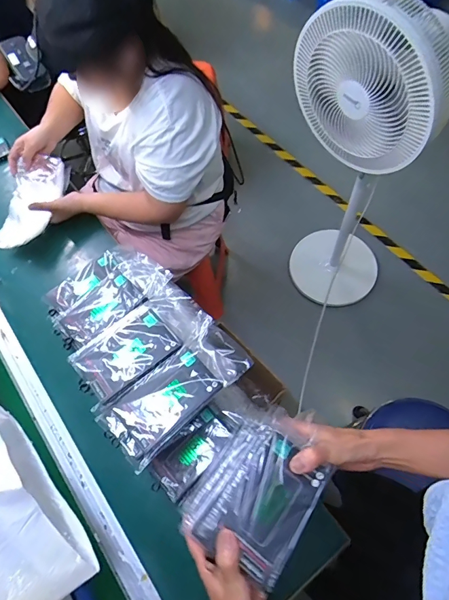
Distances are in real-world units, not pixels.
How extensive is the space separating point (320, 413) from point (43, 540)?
1246 mm

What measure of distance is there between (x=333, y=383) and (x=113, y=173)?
108.8 cm

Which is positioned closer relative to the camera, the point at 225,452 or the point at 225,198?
the point at 225,452

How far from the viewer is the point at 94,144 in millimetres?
979

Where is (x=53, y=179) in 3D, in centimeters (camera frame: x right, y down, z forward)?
(-40.1, -28.2, 89.3)

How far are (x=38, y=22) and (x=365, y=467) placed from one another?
32.94 inches

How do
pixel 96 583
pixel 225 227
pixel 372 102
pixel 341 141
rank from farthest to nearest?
pixel 225 227 → pixel 341 141 → pixel 372 102 → pixel 96 583

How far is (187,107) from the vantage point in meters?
0.773

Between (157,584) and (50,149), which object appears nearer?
(157,584)

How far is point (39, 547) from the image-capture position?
39.0 cm

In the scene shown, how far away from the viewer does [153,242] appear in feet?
3.390

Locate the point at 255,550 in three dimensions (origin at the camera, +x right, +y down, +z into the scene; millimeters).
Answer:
(33, 265, 406)

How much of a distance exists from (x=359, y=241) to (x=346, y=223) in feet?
0.335

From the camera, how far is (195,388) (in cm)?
52.4

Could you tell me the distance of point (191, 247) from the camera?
1.085m

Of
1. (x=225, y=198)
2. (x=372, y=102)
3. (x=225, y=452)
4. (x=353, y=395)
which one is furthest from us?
(x=353, y=395)

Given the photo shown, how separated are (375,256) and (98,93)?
3.978ft

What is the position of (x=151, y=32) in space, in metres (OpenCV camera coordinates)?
(-0.132, -0.485, 0.696)

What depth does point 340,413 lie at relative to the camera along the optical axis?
1.481 m

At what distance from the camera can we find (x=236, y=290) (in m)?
1.605

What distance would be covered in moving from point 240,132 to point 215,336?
1.722 metres

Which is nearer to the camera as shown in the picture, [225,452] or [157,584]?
[225,452]

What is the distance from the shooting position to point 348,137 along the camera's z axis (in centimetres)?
84.7
